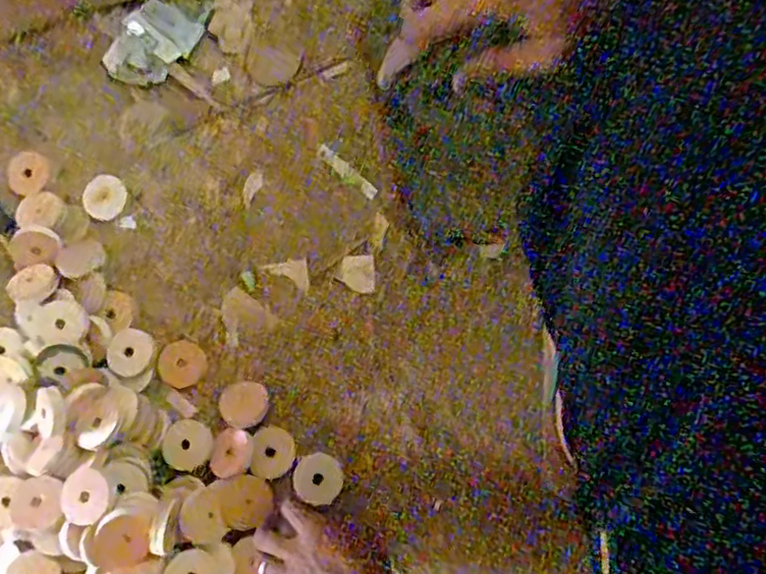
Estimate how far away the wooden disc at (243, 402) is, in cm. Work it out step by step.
Endpoints: (217, 404), (269, 404)
Actual span ≈ 5.6 cm
Span in pixels = 269 − 217 = 52 px
Focal length ≈ 630 px
Depth = focal length × actual span ÷ span in pixels = 630 × 5.6 ÷ 52 = 67.8 cm
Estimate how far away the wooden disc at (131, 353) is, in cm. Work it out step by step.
Endpoints: (105, 351), (155, 351)
Actual span ≈ 5.4 cm
Span in pixels = 155 − 105 = 50 px
Depth = focal length × actual span ÷ span in pixels = 630 × 5.4 ÷ 50 = 68.0 cm
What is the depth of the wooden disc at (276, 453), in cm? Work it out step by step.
Endpoints: (271, 425), (271, 480)
Actual span ≈ 5.8 cm
Span in pixels = 480 − 425 = 55 px
Depth = focal length × actual span ÷ span in pixels = 630 × 5.8 ÷ 55 = 66.4 cm
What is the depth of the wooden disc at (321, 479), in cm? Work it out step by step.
Endpoints: (318, 451), (318, 506)
Actual span ≈ 5.6 cm
Span in pixels = 506 − 451 = 55 px
Depth = focal length × actual span ÷ span in pixels = 630 × 5.6 ÷ 55 = 64.1 cm
